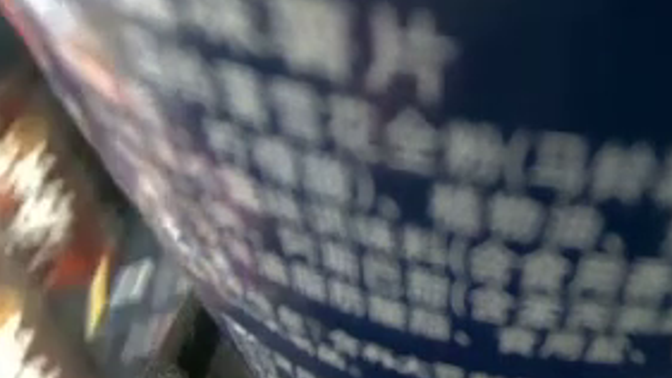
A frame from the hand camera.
(1) Which has more distance from the camera: the point at column 13, row 309 or the point at column 65, row 161?
Solution: point at column 65, row 161
(2) Find the depth of the point at column 3, row 336. (in inches) Leave out the unit.
Solution: 13.3
(3) depth of the point at column 51, row 360
(in inches) Leave out the unit.
Solution: 13.9
(4) 8.7 inches: is the point at column 70, row 328 farther than that from the camera?
Solution: yep
